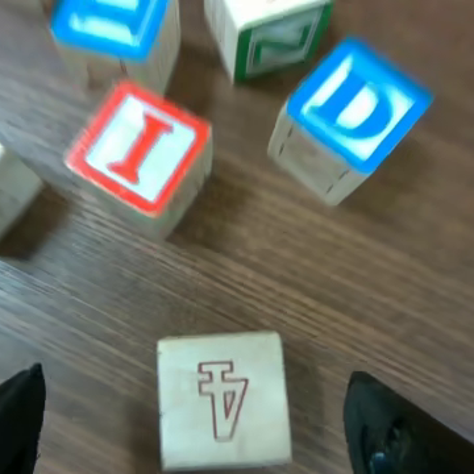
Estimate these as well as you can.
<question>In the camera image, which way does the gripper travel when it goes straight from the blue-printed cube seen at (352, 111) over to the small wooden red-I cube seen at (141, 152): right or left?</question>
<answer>left</answer>
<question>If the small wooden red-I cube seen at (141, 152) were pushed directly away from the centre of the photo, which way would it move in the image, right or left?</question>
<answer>left</answer>
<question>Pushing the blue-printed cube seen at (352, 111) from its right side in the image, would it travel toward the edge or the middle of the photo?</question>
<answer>the middle</answer>
